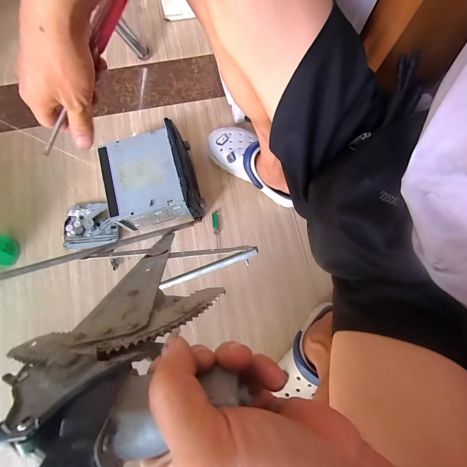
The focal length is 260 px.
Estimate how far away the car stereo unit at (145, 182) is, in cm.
59.2
